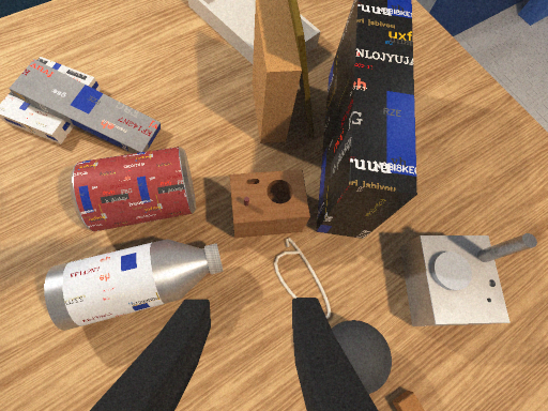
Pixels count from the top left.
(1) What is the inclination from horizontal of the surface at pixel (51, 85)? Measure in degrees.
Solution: 13
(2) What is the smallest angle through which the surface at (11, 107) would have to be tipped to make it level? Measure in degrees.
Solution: 0
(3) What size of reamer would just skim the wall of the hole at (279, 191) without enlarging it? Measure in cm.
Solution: 2.7
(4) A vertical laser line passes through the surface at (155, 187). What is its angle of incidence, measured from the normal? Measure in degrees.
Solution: 29
